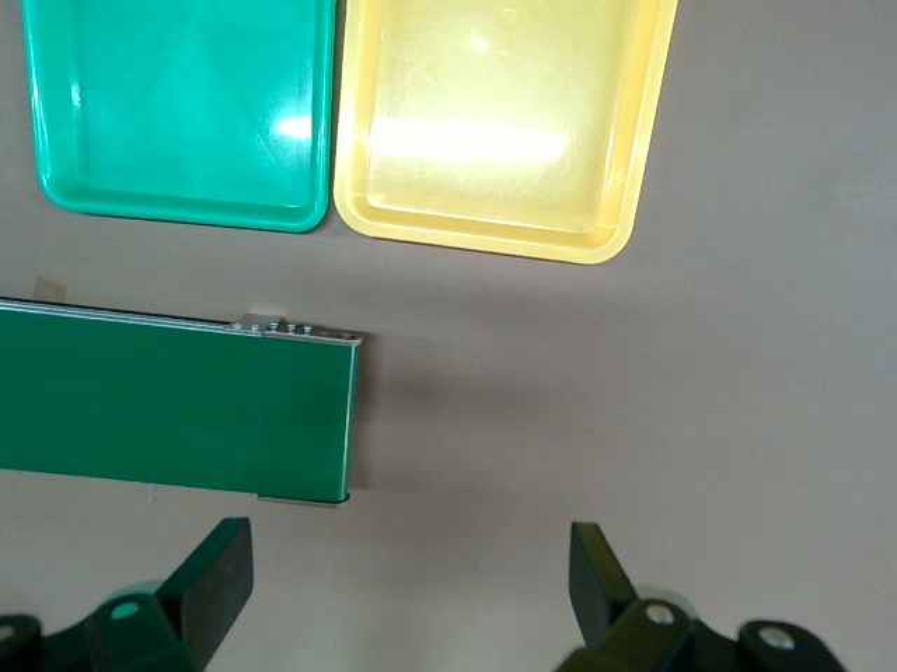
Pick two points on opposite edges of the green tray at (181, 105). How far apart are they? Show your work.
Real size ≈ 25.2 cm
Edge pixels: (31, 116), (330, 116)
Size in the image = 330 - 31 = 299 px
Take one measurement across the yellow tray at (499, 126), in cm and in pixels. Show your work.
Real size ≈ 26.4 cm
Edge pixels: (341, 106), (650, 134)
Size in the image = sqrt((650 - 341)^2 + (134 - 106)^2) = 310 px
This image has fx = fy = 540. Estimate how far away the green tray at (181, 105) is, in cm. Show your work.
Depth = focal length * real size / size in the image = 540 * 25.2 / 299 = 45.5 cm
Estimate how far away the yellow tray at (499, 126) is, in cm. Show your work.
Depth = focal length * real size / size in the image = 540 * 26.4 / 310 = 46.0 cm
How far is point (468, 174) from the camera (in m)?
0.494
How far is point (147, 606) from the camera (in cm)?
11.0
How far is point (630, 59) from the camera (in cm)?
46.7
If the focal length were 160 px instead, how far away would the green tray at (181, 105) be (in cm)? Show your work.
Depth = focal length * real size / size in the image = 160 * 25.2 / 299 = 13.5 cm
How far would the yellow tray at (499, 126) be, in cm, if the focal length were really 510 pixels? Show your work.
Depth = focal length * real size / size in the image = 510 * 26.4 / 310 = 43.4 cm
